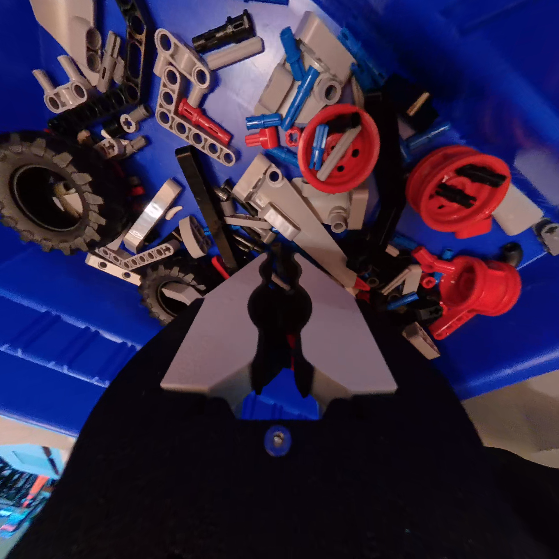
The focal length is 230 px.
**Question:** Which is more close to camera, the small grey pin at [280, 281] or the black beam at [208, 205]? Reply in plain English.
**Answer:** That's the black beam.

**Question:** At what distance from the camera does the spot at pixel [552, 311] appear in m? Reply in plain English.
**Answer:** 0.116 metres, roughly.

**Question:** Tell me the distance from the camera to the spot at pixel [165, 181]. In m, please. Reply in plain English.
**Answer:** Maybe 0.133 metres.

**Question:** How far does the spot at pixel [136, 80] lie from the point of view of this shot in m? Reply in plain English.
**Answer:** Somewhere near 0.101 metres.

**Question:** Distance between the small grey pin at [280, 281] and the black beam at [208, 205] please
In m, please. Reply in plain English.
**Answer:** roughly 0.061 metres

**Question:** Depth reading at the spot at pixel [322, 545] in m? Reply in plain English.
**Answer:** It's about 0.038 metres away.

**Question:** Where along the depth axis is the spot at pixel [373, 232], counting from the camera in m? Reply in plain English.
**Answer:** That's 0.126 metres.

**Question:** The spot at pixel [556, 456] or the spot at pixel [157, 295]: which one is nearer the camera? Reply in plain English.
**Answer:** The spot at pixel [157, 295] is closer.

